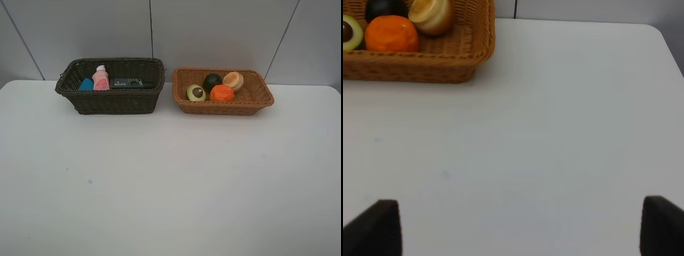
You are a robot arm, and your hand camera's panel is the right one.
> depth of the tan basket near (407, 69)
About 47.0 centimetres from the camera.
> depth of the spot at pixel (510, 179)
About 40.6 centimetres from the camera.
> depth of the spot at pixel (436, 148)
About 42.8 centimetres from the camera.
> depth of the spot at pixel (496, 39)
About 60.0 centimetres from the camera.
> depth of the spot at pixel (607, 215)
About 38.4 centimetres from the camera.
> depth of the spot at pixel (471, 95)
About 49.9 centimetres from the camera.
